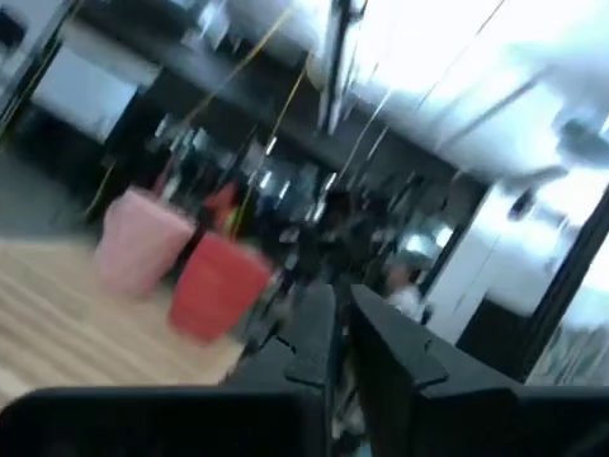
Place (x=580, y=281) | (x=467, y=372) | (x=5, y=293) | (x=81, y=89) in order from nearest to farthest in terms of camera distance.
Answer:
(x=467, y=372)
(x=5, y=293)
(x=580, y=281)
(x=81, y=89)

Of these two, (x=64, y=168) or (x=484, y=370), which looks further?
(x=64, y=168)

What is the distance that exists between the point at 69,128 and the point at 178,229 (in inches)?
210.08

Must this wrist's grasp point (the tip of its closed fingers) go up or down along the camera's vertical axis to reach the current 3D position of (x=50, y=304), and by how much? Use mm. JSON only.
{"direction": "down", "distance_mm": 49}

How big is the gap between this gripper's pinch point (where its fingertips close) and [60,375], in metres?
0.279

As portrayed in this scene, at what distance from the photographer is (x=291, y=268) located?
7.926 ft

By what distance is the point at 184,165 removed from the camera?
511.0cm

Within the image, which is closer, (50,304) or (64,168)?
(50,304)

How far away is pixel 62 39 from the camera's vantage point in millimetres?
4749

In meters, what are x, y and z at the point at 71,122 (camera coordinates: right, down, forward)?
(-2.803, -1.275, 4.908)

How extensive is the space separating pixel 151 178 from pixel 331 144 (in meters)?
2.287

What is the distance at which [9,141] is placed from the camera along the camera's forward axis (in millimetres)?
4845

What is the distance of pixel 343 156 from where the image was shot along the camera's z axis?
5197 millimetres

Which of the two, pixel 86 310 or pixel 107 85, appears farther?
pixel 107 85

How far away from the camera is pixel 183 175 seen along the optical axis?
5.129 meters

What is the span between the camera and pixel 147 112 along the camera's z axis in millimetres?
4964

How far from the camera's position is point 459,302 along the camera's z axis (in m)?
5.164

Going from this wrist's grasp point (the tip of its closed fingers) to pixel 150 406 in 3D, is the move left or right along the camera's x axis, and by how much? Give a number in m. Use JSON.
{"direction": "left", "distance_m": 0.023}

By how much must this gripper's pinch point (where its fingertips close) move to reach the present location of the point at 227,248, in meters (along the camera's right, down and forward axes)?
(-0.096, 0.002, 0.351)

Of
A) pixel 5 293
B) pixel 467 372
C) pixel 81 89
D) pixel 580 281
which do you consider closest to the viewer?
pixel 467 372

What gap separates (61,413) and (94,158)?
5.656 m

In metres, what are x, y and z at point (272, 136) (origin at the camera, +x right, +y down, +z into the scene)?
(-0.403, -1.140, 5.115)

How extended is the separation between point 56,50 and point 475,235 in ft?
17.870

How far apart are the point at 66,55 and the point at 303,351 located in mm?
5843

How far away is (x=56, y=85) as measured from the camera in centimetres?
481.2

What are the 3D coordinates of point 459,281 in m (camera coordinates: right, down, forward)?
(1.941, 0.659, 5.122)

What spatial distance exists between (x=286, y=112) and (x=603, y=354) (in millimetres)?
4020
